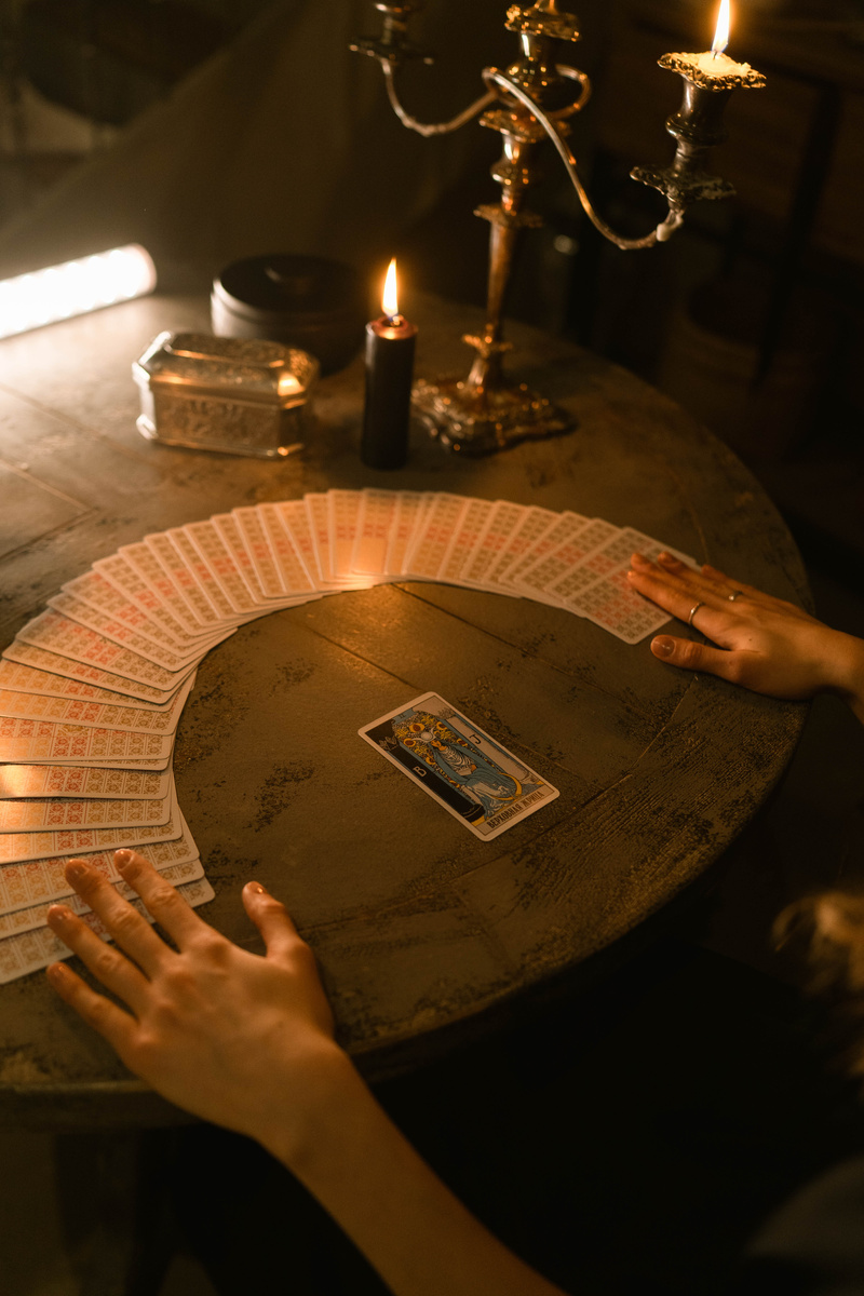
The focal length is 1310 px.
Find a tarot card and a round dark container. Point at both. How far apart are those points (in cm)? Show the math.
Tarot card: at (459, 766), depth ~ 66.4 cm
Round dark container: at (293, 305), depth ~ 90.7 cm
Offset in the image plane ~ 31.7 cm
Depth offset = 90.7 - 66.4 = 24.3 cm
Total distance = sqrt(offset in the image plane**2 + depth offset**2) = sqrt(31.7**2 + 24.3**2) = 39.9 cm
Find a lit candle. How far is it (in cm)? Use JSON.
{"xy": [389, 382], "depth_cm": 81.1}
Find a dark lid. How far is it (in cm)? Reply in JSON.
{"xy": [287, 286], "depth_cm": 90.9}
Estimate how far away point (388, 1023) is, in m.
0.567
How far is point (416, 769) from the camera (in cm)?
66.2
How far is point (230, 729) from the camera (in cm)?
67.3
